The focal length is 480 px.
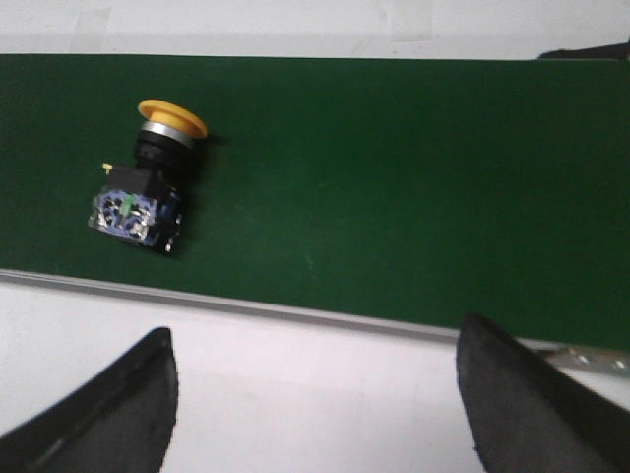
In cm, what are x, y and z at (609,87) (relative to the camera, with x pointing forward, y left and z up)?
(25.5, -15.5, 7.2)

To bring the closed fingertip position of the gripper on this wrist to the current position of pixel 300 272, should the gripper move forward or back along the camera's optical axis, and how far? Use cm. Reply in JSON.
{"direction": "forward", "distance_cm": 13.7}

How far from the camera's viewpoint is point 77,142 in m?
0.30

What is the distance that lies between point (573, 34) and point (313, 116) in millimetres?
208

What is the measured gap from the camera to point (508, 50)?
13.84 inches

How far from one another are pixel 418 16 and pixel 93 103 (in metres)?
0.25

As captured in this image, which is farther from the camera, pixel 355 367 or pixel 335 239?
pixel 355 367

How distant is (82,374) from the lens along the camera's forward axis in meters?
0.33

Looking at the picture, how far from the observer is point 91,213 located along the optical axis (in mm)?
286

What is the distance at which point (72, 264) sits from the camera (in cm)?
27.7

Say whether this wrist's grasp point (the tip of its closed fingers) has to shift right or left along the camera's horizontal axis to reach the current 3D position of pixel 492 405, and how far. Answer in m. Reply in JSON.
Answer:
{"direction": "right", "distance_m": 0.032}

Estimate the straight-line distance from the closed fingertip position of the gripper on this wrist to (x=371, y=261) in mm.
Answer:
135

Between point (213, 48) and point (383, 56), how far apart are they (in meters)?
0.14

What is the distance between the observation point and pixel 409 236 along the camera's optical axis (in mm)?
249

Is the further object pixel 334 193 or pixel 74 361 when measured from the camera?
pixel 74 361

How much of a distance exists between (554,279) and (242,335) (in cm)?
18.9

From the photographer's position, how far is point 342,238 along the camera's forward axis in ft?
0.84

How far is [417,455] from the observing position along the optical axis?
0.917 ft

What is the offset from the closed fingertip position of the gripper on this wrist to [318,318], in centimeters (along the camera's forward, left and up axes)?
(19.8, -0.1, -2.9)

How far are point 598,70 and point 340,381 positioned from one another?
227 millimetres

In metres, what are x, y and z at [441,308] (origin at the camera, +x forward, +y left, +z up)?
(0.235, -0.063, -0.040)

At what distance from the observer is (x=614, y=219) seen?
0.23 metres

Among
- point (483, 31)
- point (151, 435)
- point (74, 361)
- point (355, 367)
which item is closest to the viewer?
point (151, 435)

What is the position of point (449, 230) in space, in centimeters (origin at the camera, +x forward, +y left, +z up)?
(24.7, -7.0, -0.3)

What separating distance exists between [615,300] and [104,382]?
8.73 inches

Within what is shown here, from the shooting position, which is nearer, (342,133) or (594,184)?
(594,184)

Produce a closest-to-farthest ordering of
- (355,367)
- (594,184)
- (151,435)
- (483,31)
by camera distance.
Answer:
(151,435)
(594,184)
(355,367)
(483,31)
